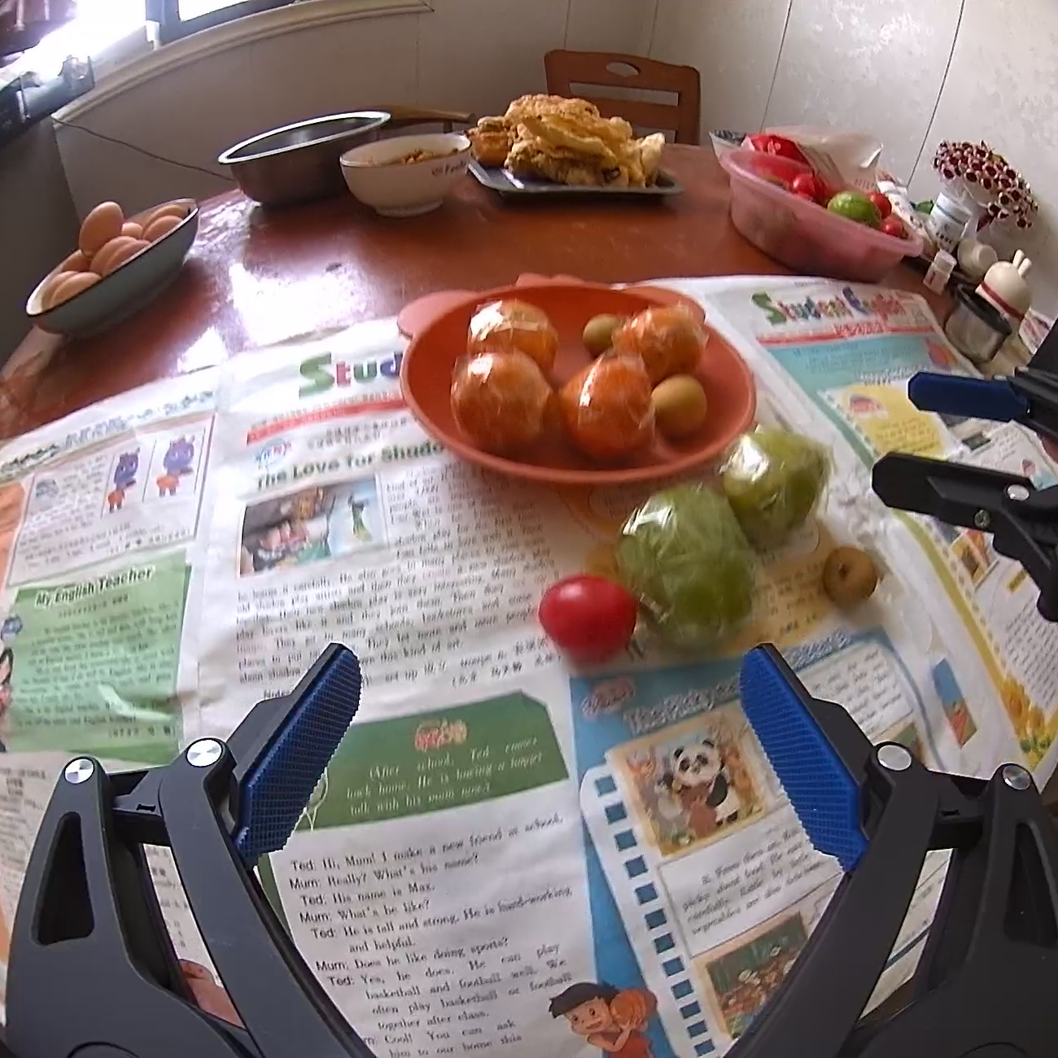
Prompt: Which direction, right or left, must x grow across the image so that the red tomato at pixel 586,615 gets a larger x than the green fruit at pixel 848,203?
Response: Left.

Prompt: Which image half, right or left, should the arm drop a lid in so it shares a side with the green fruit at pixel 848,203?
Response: Right.

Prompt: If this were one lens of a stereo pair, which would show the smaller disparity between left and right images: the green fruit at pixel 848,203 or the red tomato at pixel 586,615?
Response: The green fruit.

